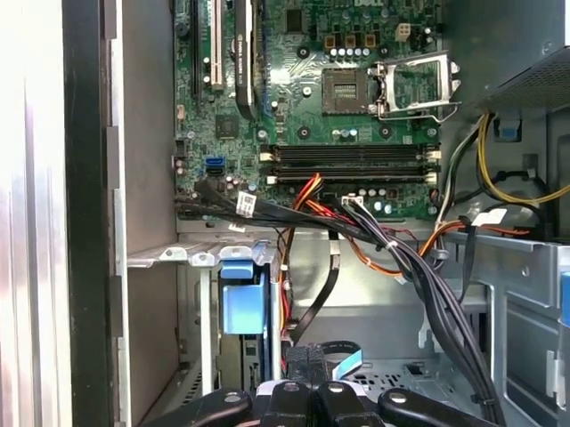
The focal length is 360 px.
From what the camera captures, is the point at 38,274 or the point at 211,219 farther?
the point at 38,274

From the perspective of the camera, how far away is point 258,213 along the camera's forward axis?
258 millimetres

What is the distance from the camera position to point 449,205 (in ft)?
1.042

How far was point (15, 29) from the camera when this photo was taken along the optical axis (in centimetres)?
34.2

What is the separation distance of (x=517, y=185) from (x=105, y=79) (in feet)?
1.161

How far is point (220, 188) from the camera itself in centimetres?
30.9

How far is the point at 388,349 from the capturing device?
13.68 inches

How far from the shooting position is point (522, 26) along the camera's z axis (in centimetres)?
22.0

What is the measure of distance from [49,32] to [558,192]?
0.481 meters

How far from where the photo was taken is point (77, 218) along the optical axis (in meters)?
0.173

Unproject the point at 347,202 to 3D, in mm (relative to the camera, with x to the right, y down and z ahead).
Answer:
(55, -13, 303)

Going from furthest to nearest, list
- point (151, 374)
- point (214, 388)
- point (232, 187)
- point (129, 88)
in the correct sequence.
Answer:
point (232, 187) → point (151, 374) → point (129, 88) → point (214, 388)

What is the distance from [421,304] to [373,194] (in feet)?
0.407

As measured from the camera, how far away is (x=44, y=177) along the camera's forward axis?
347mm

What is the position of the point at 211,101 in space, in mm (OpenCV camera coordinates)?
(-66, -106, 325)

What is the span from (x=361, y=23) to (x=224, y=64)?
0.430 ft
